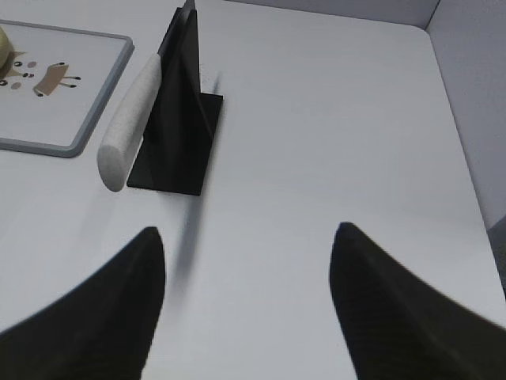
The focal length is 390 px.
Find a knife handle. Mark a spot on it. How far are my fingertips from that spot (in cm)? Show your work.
Where the fingertips would meet: pixel (250, 257), depth ≈ 12.1 cm
Knife handle: pixel (130, 122), depth ≈ 26.9 cm
Ahead = object depth - fingertip depth = 26.9 - 12.1 = 14.8 cm
Right of the fingertips ≈ -8.4 cm
Down from the fingertips ≈ -6.2 cm
Distance = sqrt(ahead^2 + right^2 + down^2) = sqrt(14.8^2 + (-8.4)^2 + (-6.2)^2) = 18.1 cm
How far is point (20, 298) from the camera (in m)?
0.338
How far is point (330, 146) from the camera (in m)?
0.470
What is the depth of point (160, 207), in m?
0.401
